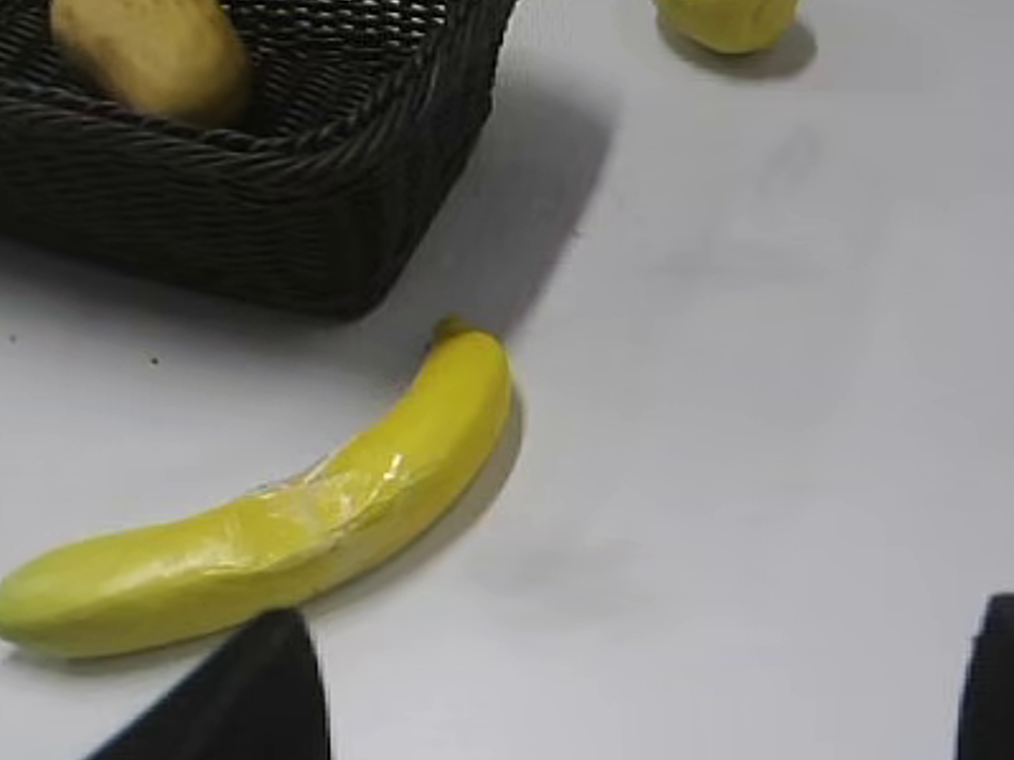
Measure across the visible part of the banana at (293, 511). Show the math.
True span ≈ 16.0 cm
Endpoints: (49, 652), (511, 386)
Span in pixels = √((511 − 49)² + (652 − 386)²) = 533 px
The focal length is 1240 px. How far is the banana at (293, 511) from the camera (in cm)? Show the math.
Distance = focal length × true span / span in pixels = 1240 × 16.0 / 533 = 37.2 cm
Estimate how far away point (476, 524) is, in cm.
40.8
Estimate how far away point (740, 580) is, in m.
0.392
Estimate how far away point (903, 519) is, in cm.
40.5
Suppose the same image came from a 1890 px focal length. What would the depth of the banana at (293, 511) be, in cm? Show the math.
Distance = focal length × true span / span in pixels = 1890 × 16.0 / 533 = 56.7 cm
